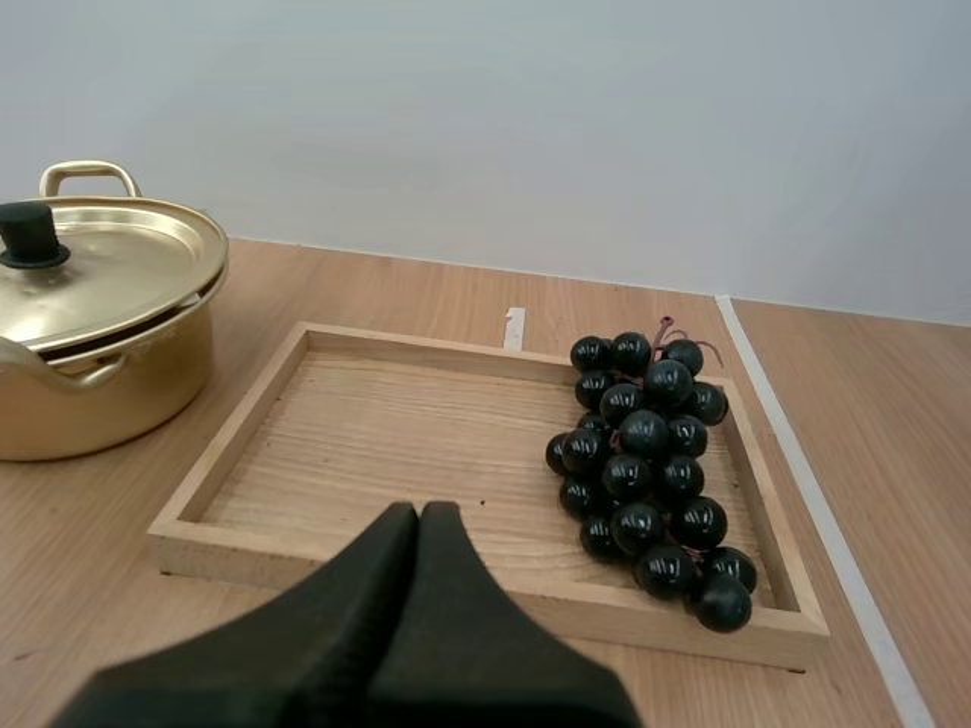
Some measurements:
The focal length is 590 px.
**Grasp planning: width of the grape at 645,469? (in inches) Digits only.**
0.7

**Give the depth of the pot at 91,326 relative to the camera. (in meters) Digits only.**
0.245

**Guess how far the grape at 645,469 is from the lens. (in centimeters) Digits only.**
23.9

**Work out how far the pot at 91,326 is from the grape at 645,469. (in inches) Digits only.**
9.3

